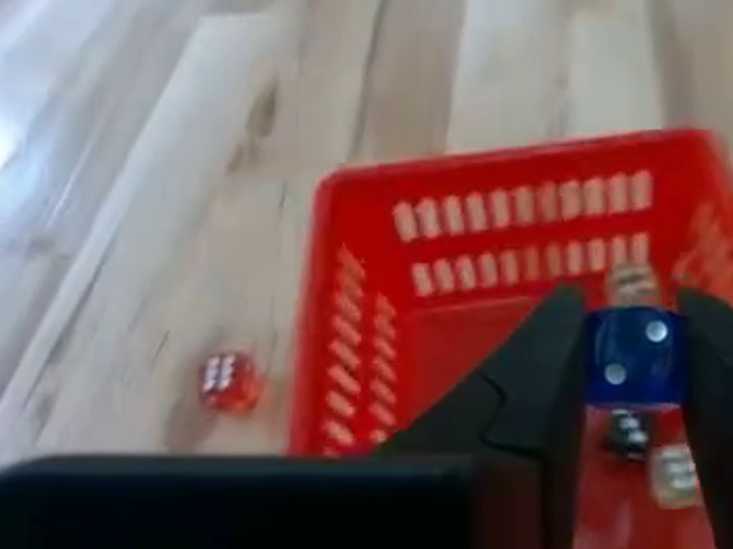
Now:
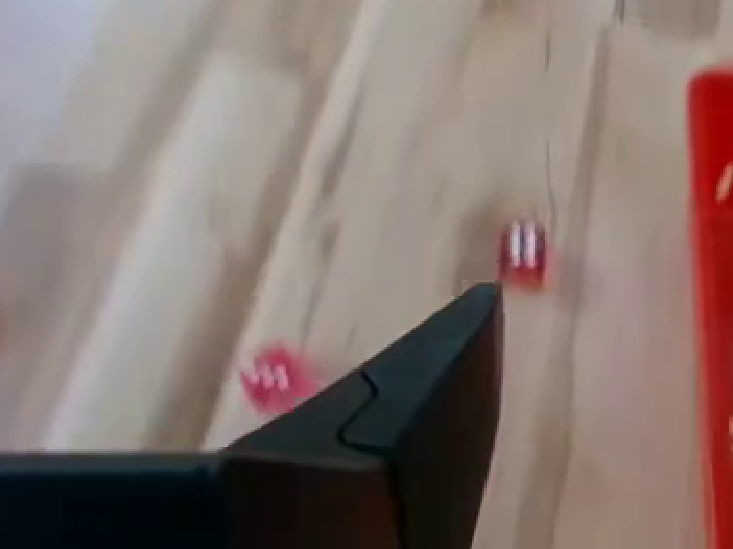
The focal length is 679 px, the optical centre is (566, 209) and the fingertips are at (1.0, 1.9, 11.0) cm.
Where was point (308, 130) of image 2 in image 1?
[42, 310]
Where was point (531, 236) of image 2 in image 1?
[228, 367]
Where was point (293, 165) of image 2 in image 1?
[22, 344]
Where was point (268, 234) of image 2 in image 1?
out of view
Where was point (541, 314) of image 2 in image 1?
[255, 433]
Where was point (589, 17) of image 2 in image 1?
[326, 159]
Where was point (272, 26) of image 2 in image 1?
[25, 224]
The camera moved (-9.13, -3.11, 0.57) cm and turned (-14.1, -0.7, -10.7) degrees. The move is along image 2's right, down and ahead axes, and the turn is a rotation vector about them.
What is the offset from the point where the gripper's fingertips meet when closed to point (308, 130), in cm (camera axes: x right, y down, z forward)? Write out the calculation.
In image 1: (42, 310)
Lens distortion: small
With the camera's turn undone = (42, 310) rotated by (14.1, 0.7, 10.7) degrees = (55, 44)
Shift in x = 55 - 308 = -253 px
Pixels from centre = 55 - 566 = -511 px
Depth = (focal length * move right - pixels from centre * move ahead) / shift = (679 * (-9.13) - (-511) * 0.57) / (-253) = (-6199.27 - (-291.27)) / (-253) = -5908 / (-253) = 23.4 cm
Right of the camera = (x - centre x) * depth / focal length = (308 - 566) * 23.4 / 679 = -8.9 cm
Down from the camera = (y - centre y) * depth / focal length = (130 - 209) * 23.4 / 679 = -2.7 cm
Offset = (right, down, depth) - fingertips = (-8.9, -2.7, 23.4) - (1.0, 1.9, 11.0) = (-9.9, -4.6, 12.4) cm
Between the fingers? no
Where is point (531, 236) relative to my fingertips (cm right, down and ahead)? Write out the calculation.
In image 1: (228, 367)
Lens distortion: small
With the camera's turn undone = (228, 367) rotated by (14.1, 0.7, 10.7) degrees = (236, 135)
Shift in x = 236 - 531 = -295 px
Pixels from centre = 236 - 566 = -330 px
Depth = (focal length * move right - pixels from centre * move ahead) / shift = (679 * (-9.13) - (-330) * 0.57) / (-295) = (-6199.27 - (-188.1)) / (-295) = -6011.17 / (-295) = 20.4 cm
Right of the camera = (x - centre x) * depth / focal length = (531 - 566) * 20.4 / 679 = -1.1 cm
Down from the camera = (y - centre y) * depth / focal length = (236 - 209) * 20.4 / 679 = 0.8 cm
Offset = (right, down, depth) - fingertips = (-1.1, 0.8, 20.4) - (1.0, 1.9, 11.0) = (-2.1, -1.1, 9.4) cm
Between the fingers? no
